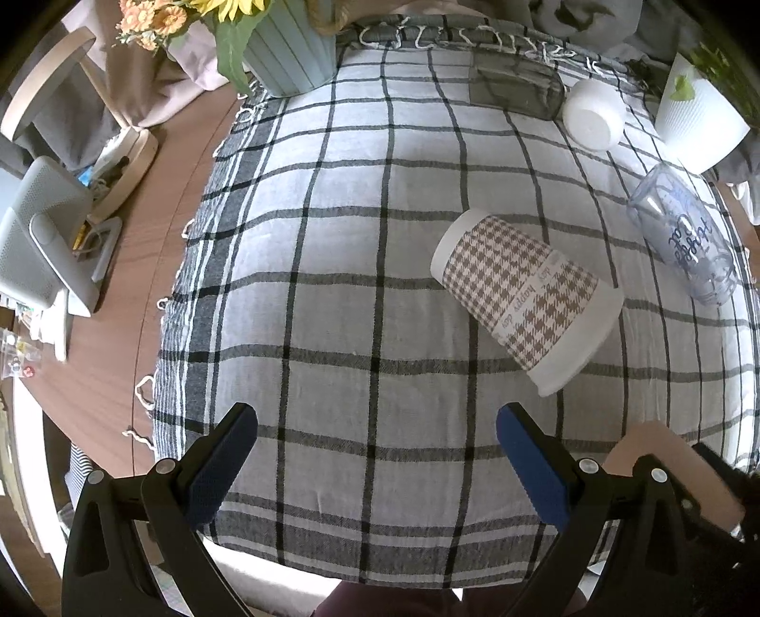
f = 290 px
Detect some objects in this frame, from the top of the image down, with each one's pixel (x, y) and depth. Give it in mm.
1. checkered tablecloth: [305, 294]; 193 mm
2. houndstooth paper cup: [551, 314]; 110 mm

